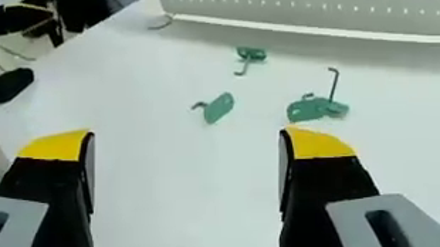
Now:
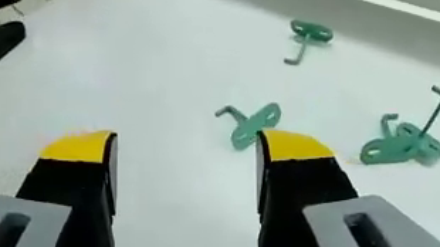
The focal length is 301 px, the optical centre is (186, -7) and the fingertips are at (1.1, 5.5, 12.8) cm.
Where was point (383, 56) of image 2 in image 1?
[303, 62]
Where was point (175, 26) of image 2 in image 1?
[155, 62]
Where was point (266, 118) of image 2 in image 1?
[223, 104]
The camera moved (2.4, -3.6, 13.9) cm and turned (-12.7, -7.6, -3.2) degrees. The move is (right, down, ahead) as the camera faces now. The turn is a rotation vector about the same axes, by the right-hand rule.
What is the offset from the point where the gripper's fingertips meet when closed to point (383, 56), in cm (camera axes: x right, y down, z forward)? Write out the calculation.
Same point in image 1: (303, 62)
Lens distortion: large, but it has little effect on this depth
With the camera's turn undone = (303, 62) rotated by (12.7, 7.6, 3.2) degrees = (345, 4)
Disparity in y = 4 - 56 = -52 px
Pixels from centre = 4 - (-7) = 11 px
Depth = (focal length * move down - pixels from centre * move ahead) / disparity = (301 * (-3.6) - 11 * 13.9) / (-52) = (-1083.6 - 152.9) / (-52) = -1236.5 / (-52) = 23.8 cm
Right of the camera ~ 18.9 cm
Down from the camera ~ 5.9 cm
From the fingertips = (right, down, depth) - fingertips = (18.9, 5.9, 23.8) - (1.1, 5.5, 12.8) = (17.8, 0.4, 11.0) cm
Would the fingertips close on that exact spot? no
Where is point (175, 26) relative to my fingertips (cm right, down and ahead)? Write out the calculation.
Same point in image 1: (155, 62)
Lens distortion: too large to triangulate
Depth by eye ~ 35.5 cm
Right of the camera = (x - centre x) * depth / focal length = (175 - 186) * 35.5 / 301 = -1.3 cm
Down from the camera = (y - centre y) * depth / focal length = (26 - (-7)) * 35.5 / 301 = 3.9 cm
From the fingertips = (right, down, depth) - fingertips = (-1.3, 3.9, 35.5) - (1.1, 5.5, 12.8) = (-2.4, -1.6, 22.7) cm
Would the fingertips close on that exact spot? no
